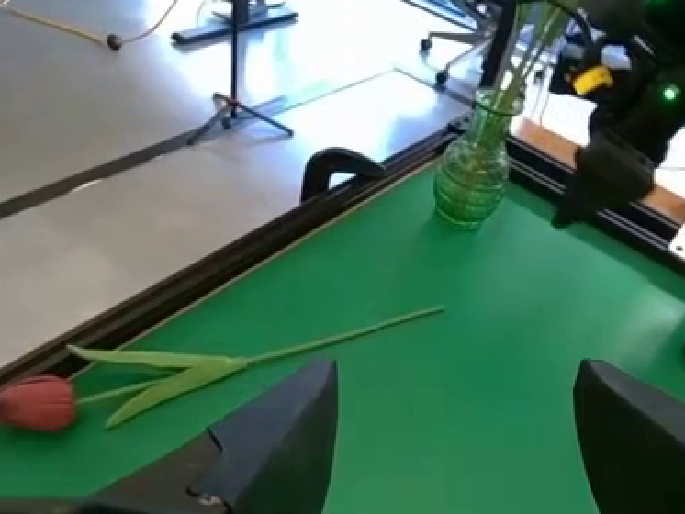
Operator: Camera-wise, point x=133, y=79 or point x=575, y=210, which is closer?
Robot: point x=575, y=210
Operator: Camera-wise, point x=213, y=55 or point x=289, y=267, which is closer?
Robot: point x=289, y=267
Operator: Camera-wise, point x=11, y=476 or point x=243, y=94, which is closer?
Robot: point x=11, y=476
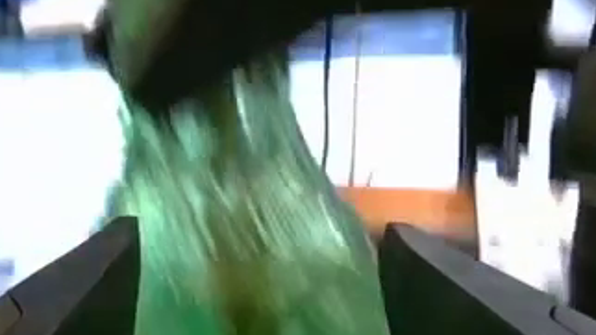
Operator: Camera-wise, point x=526, y=228 or point x=546, y=317, which is closer?
Robot: point x=546, y=317
Operator: Camera-wise, point x=80, y=143 or point x=74, y=197, which is closer?
Robot: point x=74, y=197
Operator: Camera-wise, point x=482, y=317 or point x=533, y=237, which is closer?
Robot: point x=482, y=317
